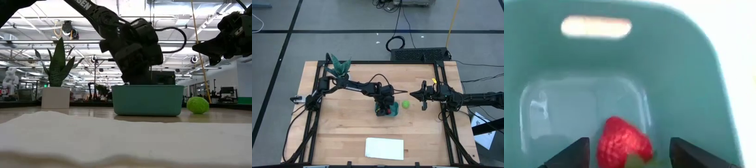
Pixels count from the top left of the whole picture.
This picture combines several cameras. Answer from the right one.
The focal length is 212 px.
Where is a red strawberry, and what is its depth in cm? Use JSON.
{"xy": [623, 148], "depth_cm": 10.7}
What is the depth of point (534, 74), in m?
0.117
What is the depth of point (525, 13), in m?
0.079
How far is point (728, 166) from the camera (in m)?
0.072
